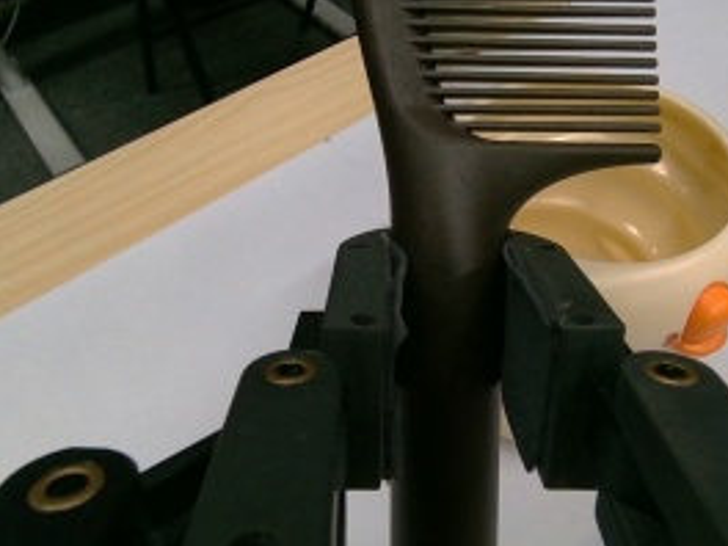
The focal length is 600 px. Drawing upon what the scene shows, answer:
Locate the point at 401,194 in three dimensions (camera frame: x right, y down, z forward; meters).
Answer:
(0.007, -0.014, 0.104)

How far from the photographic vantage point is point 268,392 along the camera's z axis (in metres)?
0.071

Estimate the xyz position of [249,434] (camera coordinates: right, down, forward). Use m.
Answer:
(-0.012, 0.017, 0.064)

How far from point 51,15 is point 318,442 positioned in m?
2.097

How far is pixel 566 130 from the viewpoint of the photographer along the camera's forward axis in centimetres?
10.6

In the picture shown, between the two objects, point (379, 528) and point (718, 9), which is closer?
point (379, 528)

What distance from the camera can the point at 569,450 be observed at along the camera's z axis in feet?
0.266

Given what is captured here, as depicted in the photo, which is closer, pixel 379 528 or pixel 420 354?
pixel 420 354

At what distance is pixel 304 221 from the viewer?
29.7 cm

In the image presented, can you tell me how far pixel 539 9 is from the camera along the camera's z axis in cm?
11.0

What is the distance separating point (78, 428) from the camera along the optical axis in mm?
238

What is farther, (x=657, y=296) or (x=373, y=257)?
(x=657, y=296)

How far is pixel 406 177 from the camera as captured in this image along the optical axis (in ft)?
0.337

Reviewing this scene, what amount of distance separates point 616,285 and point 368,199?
17.4 centimetres

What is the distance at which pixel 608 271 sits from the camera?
0.145 meters

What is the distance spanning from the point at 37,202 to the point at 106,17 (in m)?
1.671

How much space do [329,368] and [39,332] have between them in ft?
0.778
